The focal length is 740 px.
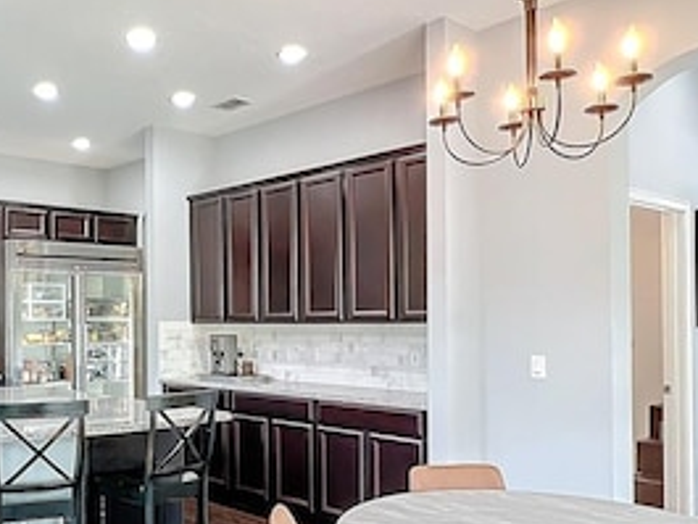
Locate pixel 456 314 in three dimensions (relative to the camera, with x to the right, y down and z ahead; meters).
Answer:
(0.56, 0.31, 4.34)

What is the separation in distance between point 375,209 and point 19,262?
310cm

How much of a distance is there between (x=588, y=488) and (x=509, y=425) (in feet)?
1.63

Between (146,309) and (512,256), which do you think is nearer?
(512,256)

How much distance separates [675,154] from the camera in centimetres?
538

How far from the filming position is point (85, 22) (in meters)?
3.96

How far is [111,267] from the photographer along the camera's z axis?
630 centimetres

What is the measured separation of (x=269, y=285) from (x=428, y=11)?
241 cm

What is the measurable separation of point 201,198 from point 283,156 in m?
0.79

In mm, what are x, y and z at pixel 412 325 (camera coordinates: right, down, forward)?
(396, 461, 5412)

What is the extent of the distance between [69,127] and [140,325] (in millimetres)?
1785

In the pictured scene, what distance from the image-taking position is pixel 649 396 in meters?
6.76

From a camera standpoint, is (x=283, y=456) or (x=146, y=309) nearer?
(x=283, y=456)

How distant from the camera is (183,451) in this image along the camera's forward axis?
11.7 ft

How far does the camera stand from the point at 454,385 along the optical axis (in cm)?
426

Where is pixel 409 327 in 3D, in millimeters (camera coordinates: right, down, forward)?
(384, 487, 5491)

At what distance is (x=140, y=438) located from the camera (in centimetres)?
353

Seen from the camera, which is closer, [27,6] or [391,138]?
[27,6]

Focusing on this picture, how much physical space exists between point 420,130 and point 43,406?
342cm

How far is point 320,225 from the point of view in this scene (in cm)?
554

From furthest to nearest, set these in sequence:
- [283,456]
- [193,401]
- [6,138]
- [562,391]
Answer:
1. [6,138]
2. [283,456]
3. [562,391]
4. [193,401]

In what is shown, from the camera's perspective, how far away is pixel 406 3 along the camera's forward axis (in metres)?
4.14

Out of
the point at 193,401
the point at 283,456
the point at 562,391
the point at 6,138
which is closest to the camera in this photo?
the point at 193,401
